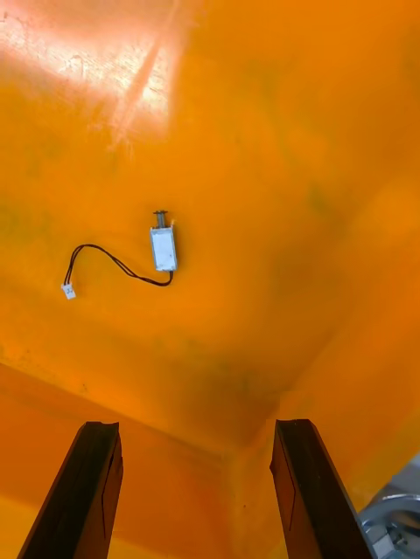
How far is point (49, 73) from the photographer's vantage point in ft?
0.48

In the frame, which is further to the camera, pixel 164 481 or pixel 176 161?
pixel 164 481

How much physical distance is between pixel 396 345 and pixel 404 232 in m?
0.06

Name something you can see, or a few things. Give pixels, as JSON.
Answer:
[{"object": "black cable", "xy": [114, 259]}]

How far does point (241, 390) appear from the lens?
207 mm

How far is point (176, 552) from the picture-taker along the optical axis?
0.17m

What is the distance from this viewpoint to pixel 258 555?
0.17 metres

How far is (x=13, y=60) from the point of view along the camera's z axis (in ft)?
0.48

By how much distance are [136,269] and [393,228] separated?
13.2cm

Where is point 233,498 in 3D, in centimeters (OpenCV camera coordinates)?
(1.9, 13.6, 20.4)

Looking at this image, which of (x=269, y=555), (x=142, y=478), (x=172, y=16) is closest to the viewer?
(x=172, y=16)

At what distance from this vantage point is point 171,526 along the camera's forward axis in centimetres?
17.5

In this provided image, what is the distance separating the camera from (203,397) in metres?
0.21

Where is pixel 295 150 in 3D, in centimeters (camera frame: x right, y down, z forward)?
(4.3, -5.6, 15.9)

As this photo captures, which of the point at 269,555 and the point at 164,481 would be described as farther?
the point at 164,481

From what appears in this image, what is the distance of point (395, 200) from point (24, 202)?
0.597ft

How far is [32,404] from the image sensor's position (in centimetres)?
19.3

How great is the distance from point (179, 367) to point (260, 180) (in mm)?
114
